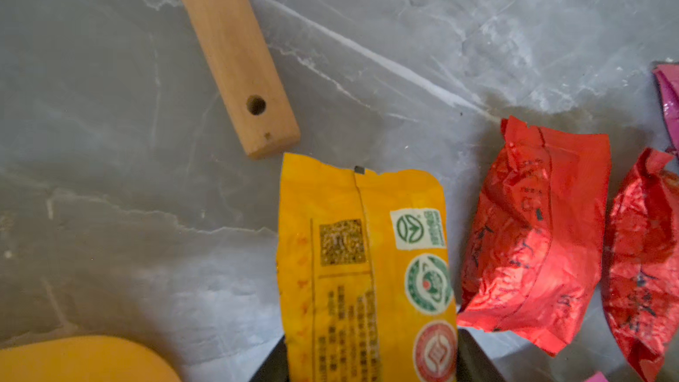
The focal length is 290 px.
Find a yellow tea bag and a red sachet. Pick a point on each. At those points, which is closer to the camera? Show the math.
Yellow tea bag: at (362, 271), depth ≈ 7.7 cm
Red sachet: at (532, 261), depth ≈ 12.2 cm
Depths: 7.7 < 12.2
Closer to the camera: yellow tea bag
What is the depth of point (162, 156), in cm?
12.7
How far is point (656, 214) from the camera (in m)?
0.127
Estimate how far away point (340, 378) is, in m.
0.068
